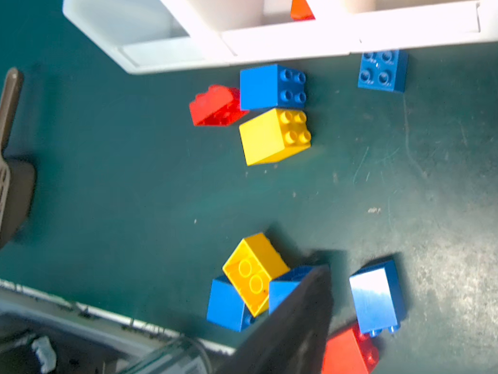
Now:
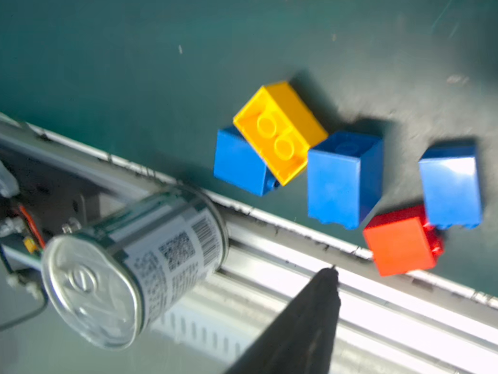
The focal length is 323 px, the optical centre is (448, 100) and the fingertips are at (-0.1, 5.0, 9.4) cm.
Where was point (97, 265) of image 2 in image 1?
out of view
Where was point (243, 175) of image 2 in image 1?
[227, 315]
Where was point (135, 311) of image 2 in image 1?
out of view
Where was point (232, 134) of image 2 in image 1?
[222, 281]
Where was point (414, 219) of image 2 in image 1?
[350, 331]
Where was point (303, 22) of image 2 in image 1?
[274, 187]
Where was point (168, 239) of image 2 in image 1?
out of view
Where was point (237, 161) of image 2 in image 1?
[224, 303]
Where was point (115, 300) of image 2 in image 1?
out of view
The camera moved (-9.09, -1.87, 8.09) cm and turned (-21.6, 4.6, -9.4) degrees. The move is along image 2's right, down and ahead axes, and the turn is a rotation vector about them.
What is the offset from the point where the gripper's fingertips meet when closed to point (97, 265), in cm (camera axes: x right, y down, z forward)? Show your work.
In image 1: out of view, so can't triangulate
Estimated depth ≈ 18.7 cm
Right of the camera ≈ -20.3 cm
Down from the camera ≈ 9.0 cm
From the fingertips = (right, down, depth) - fingertips = (-20.3, 9.0, 18.7) - (-0.1, 5.0, 9.4) = (-20.2, 4.0, 9.3) cm
Would closing now pinch that exact spot? no
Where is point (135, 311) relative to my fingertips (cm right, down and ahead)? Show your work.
In image 1: out of view, so can't triangulate
Estimated depth ≈ 19.2 cm
Right of the camera ≈ -18.6 cm
Down from the camera ≈ 11.8 cm
From the fingertips = (right, down, depth) - fingertips = (-18.6, 11.8, 19.2) - (-0.1, 5.0, 9.4) = (-18.5, 6.8, 9.8) cm
Would closing now pinch that exact spot? no
